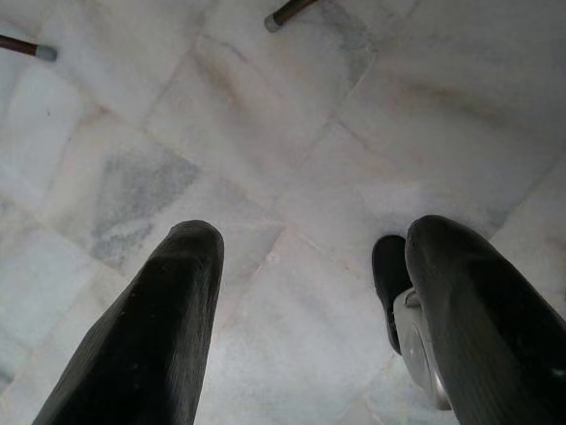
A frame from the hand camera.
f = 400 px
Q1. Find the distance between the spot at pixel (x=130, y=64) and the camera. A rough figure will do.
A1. 73cm

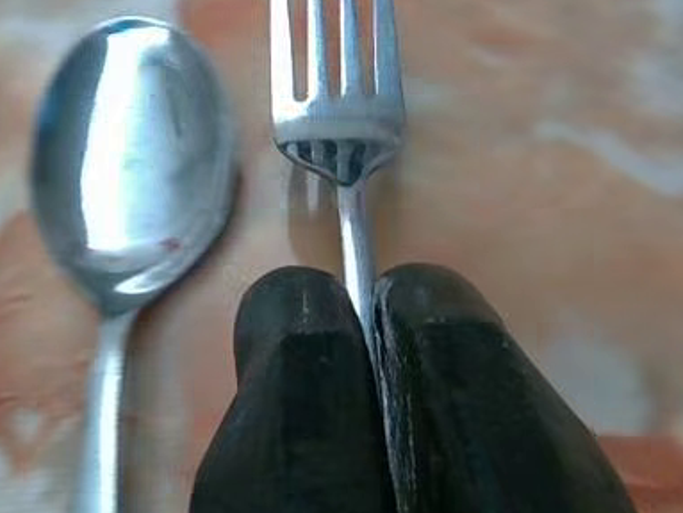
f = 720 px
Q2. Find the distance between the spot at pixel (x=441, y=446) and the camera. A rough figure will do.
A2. 6cm

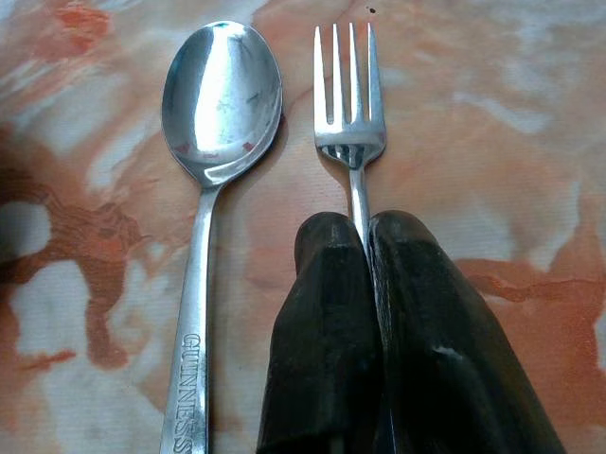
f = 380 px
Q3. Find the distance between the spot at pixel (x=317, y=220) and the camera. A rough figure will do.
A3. 10cm

